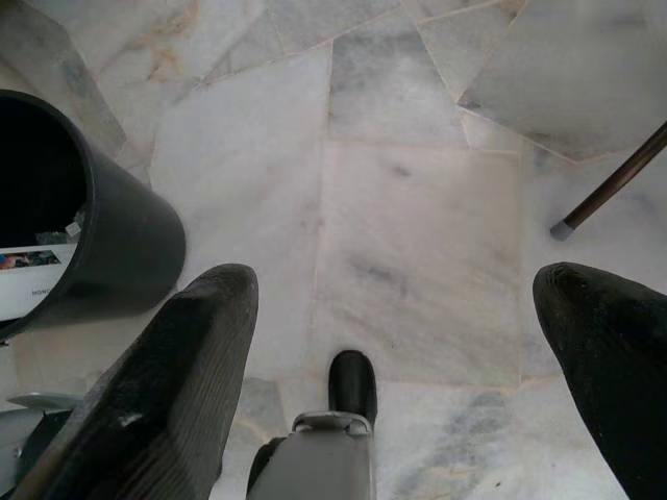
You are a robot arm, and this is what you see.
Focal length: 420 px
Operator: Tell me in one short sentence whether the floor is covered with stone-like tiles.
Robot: Yes, the floor is covered with stone-like tiles.
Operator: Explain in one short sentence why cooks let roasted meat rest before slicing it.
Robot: Resting helps the meat hold on to its juices when it is cut.
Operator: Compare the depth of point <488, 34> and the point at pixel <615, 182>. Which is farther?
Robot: point <488, 34>
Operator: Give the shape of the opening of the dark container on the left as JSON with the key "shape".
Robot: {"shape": "round"}
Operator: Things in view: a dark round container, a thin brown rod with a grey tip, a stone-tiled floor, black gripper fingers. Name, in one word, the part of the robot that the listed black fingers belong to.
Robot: Gripper
